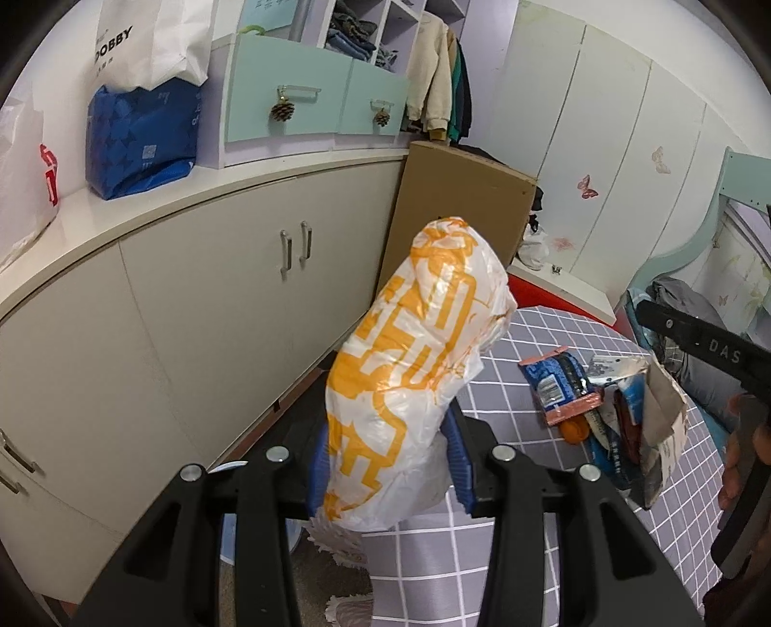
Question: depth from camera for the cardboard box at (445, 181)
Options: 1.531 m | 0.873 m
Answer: 0.873 m

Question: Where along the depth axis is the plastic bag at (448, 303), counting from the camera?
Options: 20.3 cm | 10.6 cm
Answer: 10.6 cm

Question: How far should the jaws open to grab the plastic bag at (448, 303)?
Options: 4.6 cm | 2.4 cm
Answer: 4.6 cm

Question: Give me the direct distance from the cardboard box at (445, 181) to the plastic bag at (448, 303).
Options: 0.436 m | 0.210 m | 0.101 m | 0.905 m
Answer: 0.905 m

